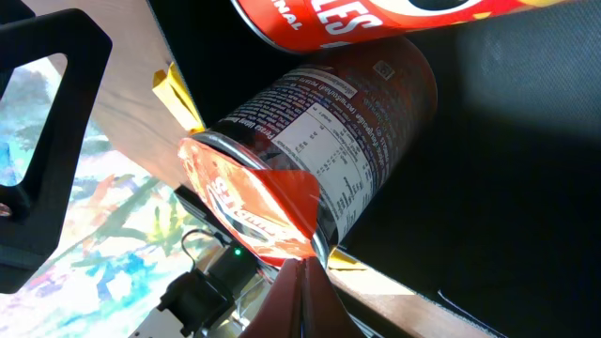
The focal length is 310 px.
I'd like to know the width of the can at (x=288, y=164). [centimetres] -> 6.1 cm.
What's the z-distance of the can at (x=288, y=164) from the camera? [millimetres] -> 98 mm.
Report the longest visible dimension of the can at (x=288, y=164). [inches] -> 4.4 in.
